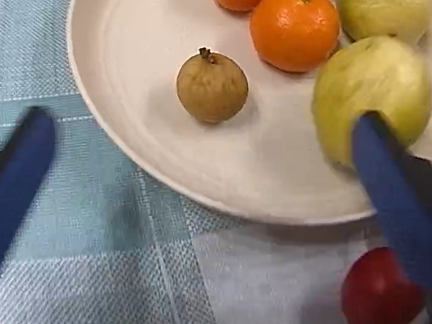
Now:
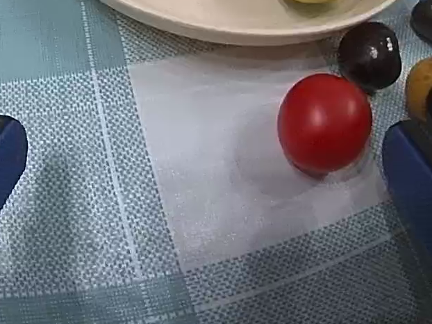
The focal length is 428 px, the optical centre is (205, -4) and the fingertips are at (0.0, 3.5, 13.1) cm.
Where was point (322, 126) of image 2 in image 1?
[382, 295]
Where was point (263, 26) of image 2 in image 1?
[326, 210]
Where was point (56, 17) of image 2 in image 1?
[113, 193]
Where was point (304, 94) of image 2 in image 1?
[365, 268]
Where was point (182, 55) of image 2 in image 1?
[246, 236]
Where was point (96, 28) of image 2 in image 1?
[159, 210]
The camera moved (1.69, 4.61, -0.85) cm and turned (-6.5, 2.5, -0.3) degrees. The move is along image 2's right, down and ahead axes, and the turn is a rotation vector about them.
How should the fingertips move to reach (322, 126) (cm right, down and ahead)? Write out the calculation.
Same point in image 1: (382, 295)
Lens distortion: too large to triangulate
Depth: about 12.2 cm
Right of the camera: about 3.6 cm
Down from the camera: about 3.9 cm
From the fingertips = (right, down, depth) - fingertips = (3.6, 3.9, 12.2) - (0.0, 3.5, 13.1) = (3.6, 0.4, -0.9) cm
If I closed now, would that point be between the fingertips? maybe
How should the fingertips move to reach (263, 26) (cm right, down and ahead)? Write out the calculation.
Same point in image 1: (326, 210)
Lens distortion: too large to triangulate
Depth: about 16.9 cm
Right of the camera = (x - centre x) * depth / focal length = (263 - 205) * 16.9 / 428 = 2.3 cm
Down from the camera = (y - centre y) * depth / focal length = (26 - (-4)) * 16.9 / 428 = 1.2 cm
From the fingertips = (right, down, depth) - fingertips = (2.3, 1.2, 16.9) - (0.0, 3.5, 13.1) = (2.3, -2.3, 3.8) cm
If I closed now, would that point be between the fingertips? no
